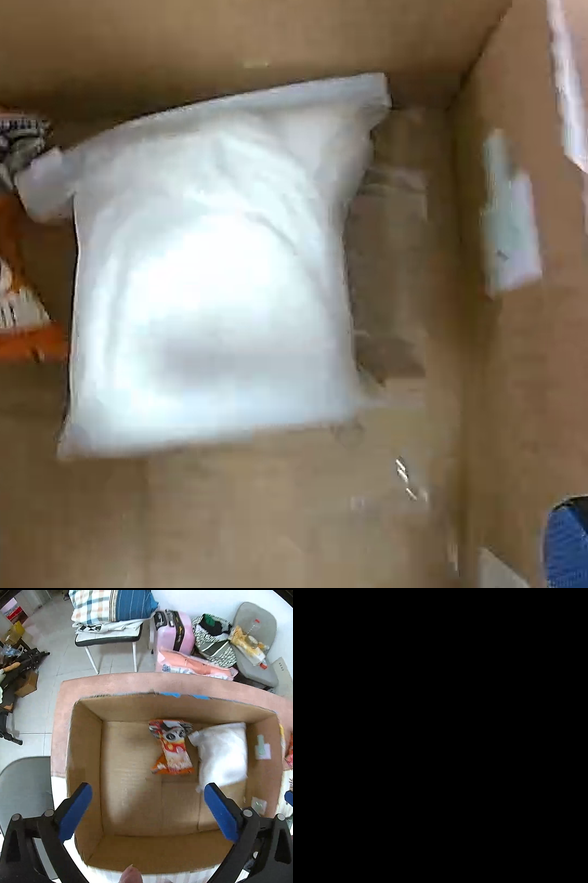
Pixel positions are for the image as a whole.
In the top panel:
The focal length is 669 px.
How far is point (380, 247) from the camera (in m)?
0.241
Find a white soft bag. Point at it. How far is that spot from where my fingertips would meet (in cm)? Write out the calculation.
Where the fingertips would meet: pixel (268, 493), depth ≈ 12.9 cm
White soft bag: pixel (210, 268), depth ≈ 18.7 cm
Ahead = object depth - fingertip depth = 18.7 - 12.9 = 5.8 cm
Right of the fingertips ≈ -1.6 cm
Down from the fingertips ≈ -4.8 cm
Straight-line distance = sqrt(ahead^2 + right^2 + down^2) = sqrt(5.8^2 + (-1.6)^2 + (-4.8)^2) = 7.7 cm
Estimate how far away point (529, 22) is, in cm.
15.6
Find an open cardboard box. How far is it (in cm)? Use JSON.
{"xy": [529, 182], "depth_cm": 16.7}
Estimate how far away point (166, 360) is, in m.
0.190
